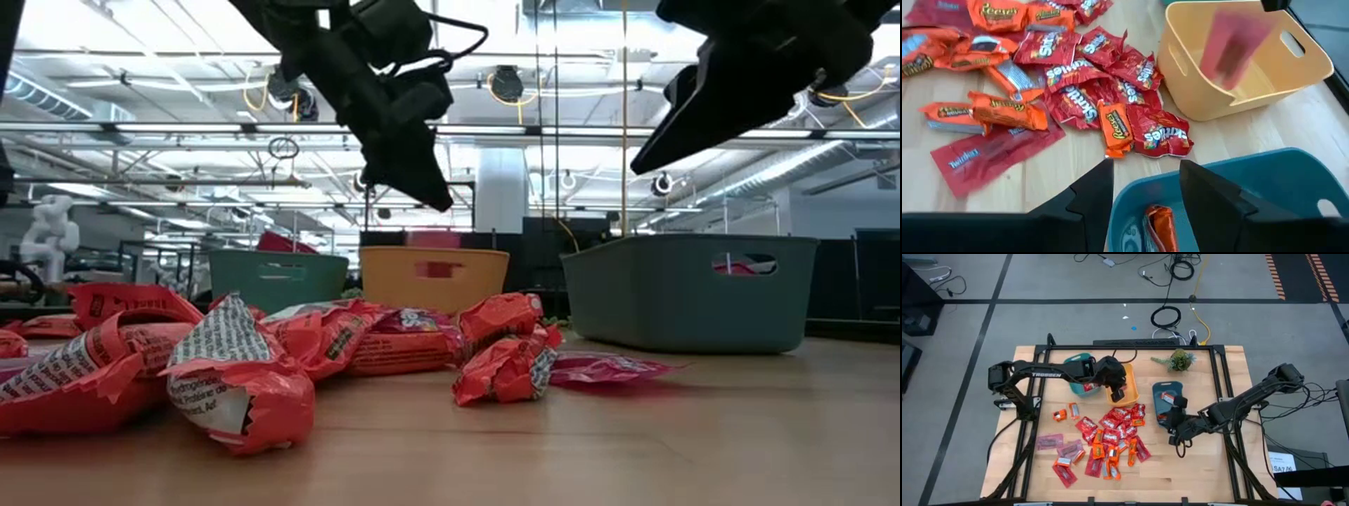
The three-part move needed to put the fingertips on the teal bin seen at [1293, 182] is 0.153 m to the right, 0.073 m down and 0.092 m forward.
